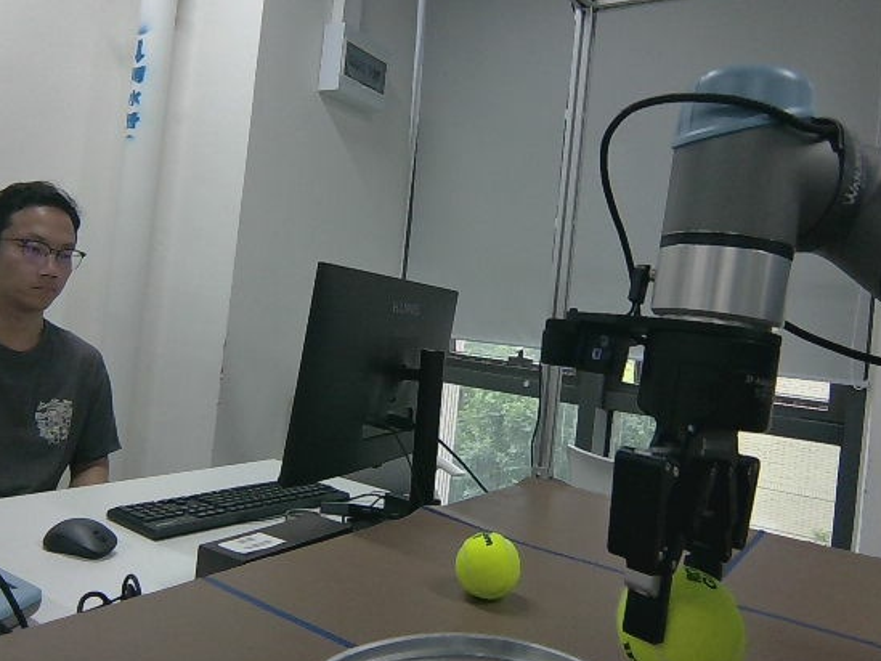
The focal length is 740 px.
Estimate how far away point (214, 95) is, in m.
2.410
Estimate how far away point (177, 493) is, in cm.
138.5
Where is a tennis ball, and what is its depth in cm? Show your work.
Location: (485, 559)
Opposite edges: (456, 565), (520, 565)
Span in pixels = 520 - 456 = 64 px
True span ≈ 6.6 cm
Depth = focal length · true span / span in pixels = 740 · 6.6 / 64 = 76.3 cm
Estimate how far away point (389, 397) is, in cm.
124.2
